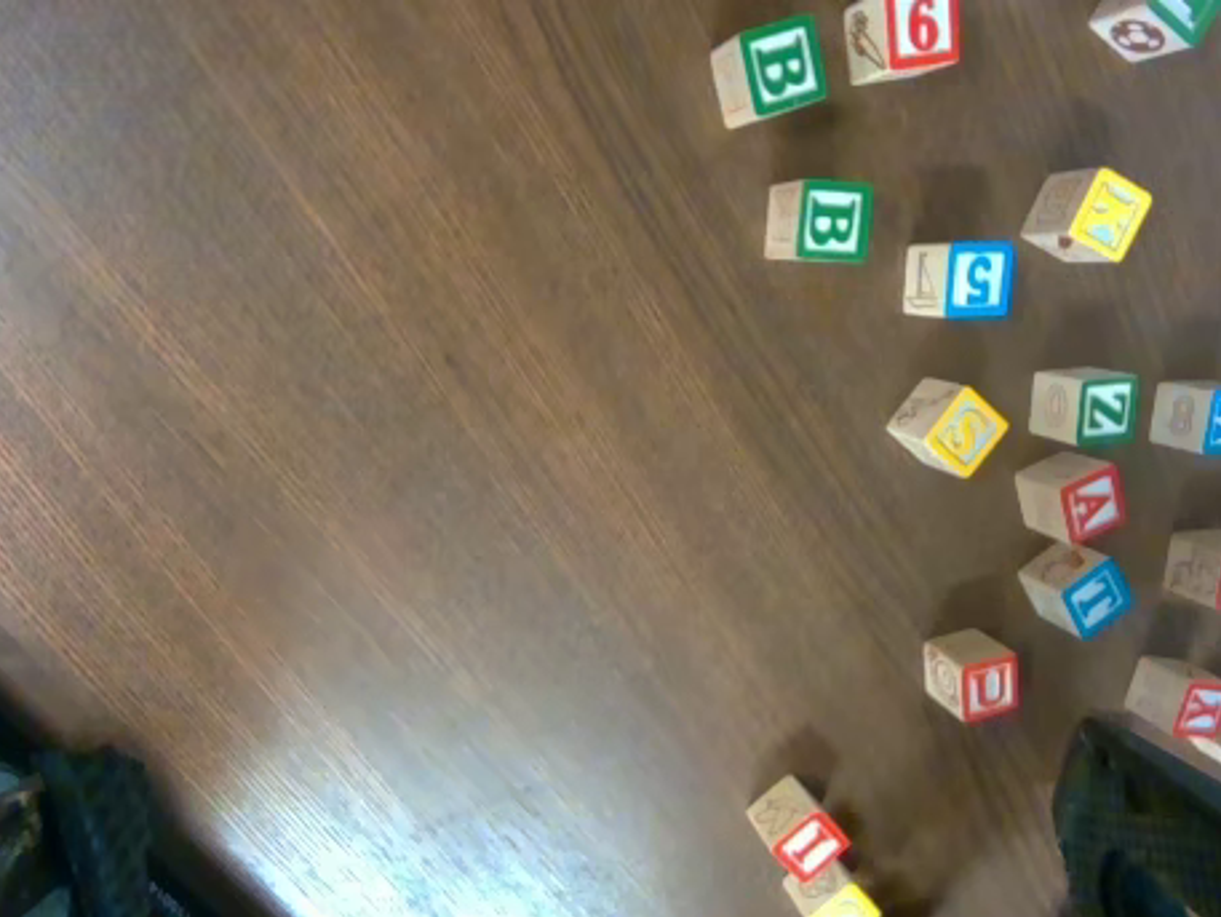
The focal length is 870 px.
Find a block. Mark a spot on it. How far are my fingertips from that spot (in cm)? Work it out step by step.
Where the fingertips would meet: pixel (568, 791), depth ≈ 9.5 cm
Block: pixel (1094, 204), depth ≈ 36.0 cm
Ahead = object depth - fingertip depth = 36.0 - 9.5 = 26.5 cm
Right of the fingertips ≈ 21.7 cm
Down from the fingertips ≈ -15.1 cm
Straight-line distance = √(ahead² + right² + down²) = √(26.5² + 21.7² + (-15.1)²) = 37.4 cm
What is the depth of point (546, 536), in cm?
37.7
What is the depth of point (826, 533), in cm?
40.5
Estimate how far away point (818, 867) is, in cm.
41.4
